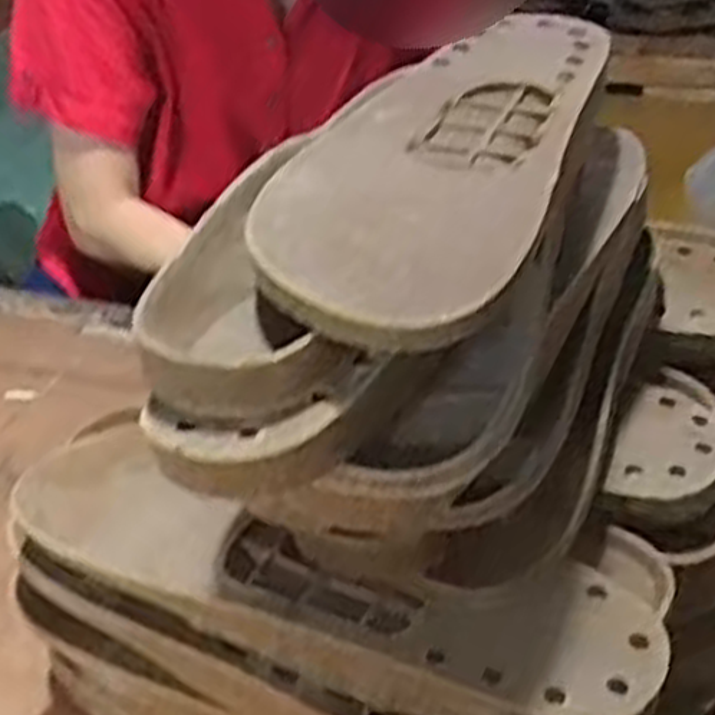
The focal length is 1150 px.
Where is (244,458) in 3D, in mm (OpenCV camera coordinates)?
(-32, 29, 326)

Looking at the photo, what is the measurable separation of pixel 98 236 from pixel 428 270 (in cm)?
72.9

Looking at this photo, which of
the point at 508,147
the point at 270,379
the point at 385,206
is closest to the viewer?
the point at 270,379

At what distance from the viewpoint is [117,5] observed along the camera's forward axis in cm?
96.2

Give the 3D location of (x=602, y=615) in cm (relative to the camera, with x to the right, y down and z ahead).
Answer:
(8.5, 9.0, 40.5)

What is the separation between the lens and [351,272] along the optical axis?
0.338 metres

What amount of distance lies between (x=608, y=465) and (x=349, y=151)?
0.167 m

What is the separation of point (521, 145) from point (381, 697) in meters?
0.203

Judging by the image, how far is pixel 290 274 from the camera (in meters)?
0.341

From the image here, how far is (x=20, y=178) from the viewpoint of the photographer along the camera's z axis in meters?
1.715

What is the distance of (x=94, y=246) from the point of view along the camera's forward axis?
1.021 metres

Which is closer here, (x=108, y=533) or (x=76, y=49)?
(x=108, y=533)

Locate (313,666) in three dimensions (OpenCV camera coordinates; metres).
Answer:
(-0.016, 0.110, 0.413)

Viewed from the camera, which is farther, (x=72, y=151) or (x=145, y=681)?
(x=72, y=151)

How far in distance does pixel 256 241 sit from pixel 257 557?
135 mm

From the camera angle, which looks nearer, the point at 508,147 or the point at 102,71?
the point at 508,147

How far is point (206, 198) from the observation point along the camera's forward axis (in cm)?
103.9

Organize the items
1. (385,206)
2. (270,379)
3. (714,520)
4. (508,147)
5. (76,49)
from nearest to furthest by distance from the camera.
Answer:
(270,379), (385,206), (508,147), (714,520), (76,49)

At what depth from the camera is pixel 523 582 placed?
1.353 ft

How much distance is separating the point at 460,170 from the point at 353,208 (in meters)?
0.054

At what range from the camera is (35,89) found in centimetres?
97.6

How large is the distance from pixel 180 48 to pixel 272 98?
0.306 feet

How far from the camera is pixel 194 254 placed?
38.0cm
